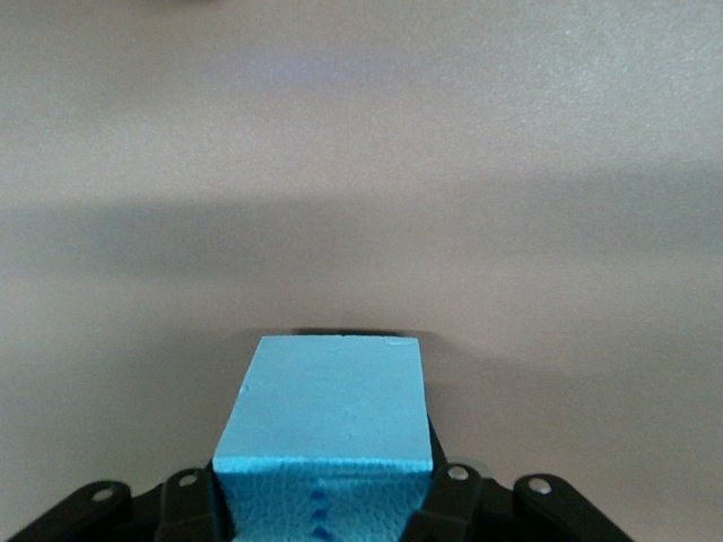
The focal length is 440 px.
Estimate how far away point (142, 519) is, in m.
0.104
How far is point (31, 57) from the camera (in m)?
0.168
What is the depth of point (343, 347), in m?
0.157
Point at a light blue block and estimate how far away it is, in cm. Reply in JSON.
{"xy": [322, 457], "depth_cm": 11.0}
